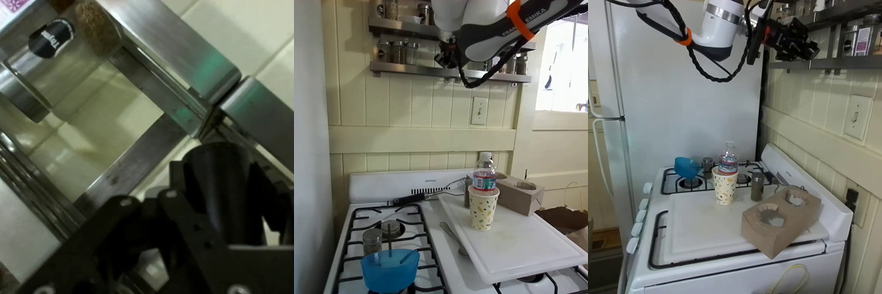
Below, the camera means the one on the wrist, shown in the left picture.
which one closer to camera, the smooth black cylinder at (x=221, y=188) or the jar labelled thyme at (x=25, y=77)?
The smooth black cylinder.
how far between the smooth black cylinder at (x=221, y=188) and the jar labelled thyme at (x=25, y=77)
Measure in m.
Approximately 0.139m.
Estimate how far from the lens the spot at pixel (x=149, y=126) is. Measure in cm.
Approximately 23.8cm.
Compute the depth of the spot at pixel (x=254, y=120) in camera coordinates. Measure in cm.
Approximately 14.8cm.
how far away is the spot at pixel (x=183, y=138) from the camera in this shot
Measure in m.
Approximately 0.234m.
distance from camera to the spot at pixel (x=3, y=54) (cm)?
Approximately 20.5cm.
